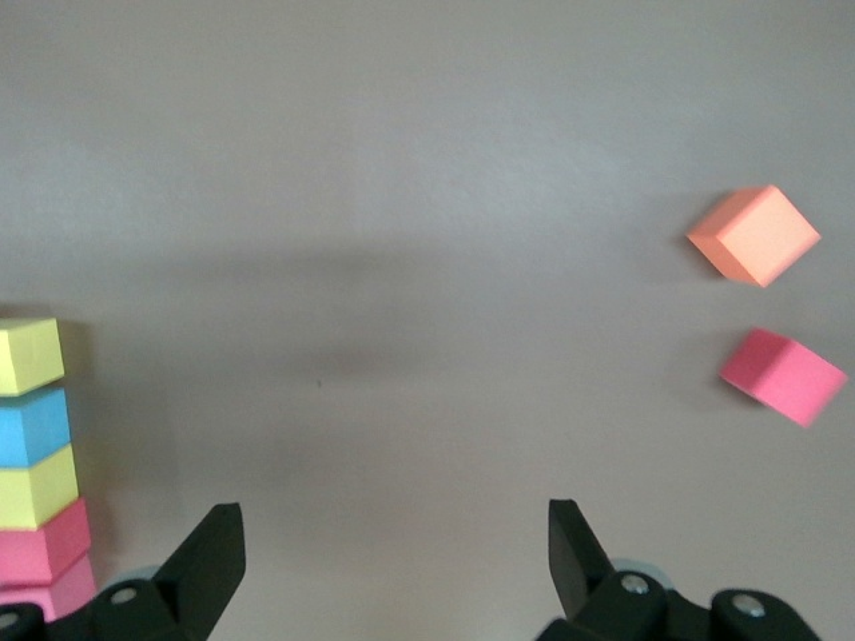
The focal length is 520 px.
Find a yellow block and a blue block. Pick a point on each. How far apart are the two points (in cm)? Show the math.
Yellow block: pixel (31, 357), depth ≈ 49.0 cm
Blue block: pixel (34, 419), depth ≈ 49.9 cm
Gap in the image plane ≈ 6.2 cm
Depth gap = 49.9 - 49.0 = 0.9 cm
Total distance = √(gap in the image plane² + depth gap²) = √(6.2² + 0.9²) = 6.3 cm
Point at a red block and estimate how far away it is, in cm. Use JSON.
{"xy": [34, 554], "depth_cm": 51.1}
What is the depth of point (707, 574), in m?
0.576
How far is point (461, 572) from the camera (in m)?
0.578
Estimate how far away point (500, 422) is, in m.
0.541
